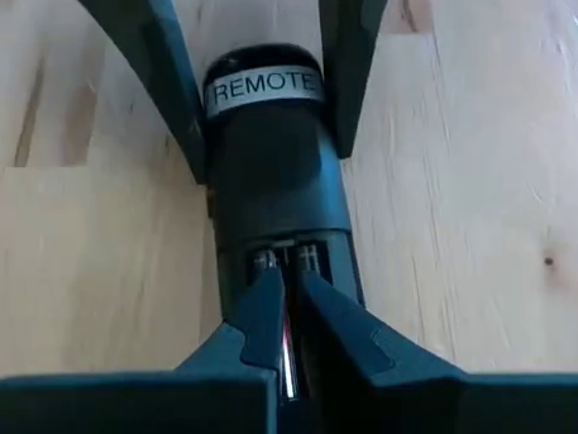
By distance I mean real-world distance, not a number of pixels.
Q: Measure the spot at (349, 103) to the spot at (280, 95), straight line.
A: ~0.8 inches.
Q: Which of these two is further from the camera: the spot at (349, 103), the spot at (382, 347)?
A: The spot at (349, 103).
Q: What depth does the camera see the spot at (280, 95) at?
A: ~5.1 inches.
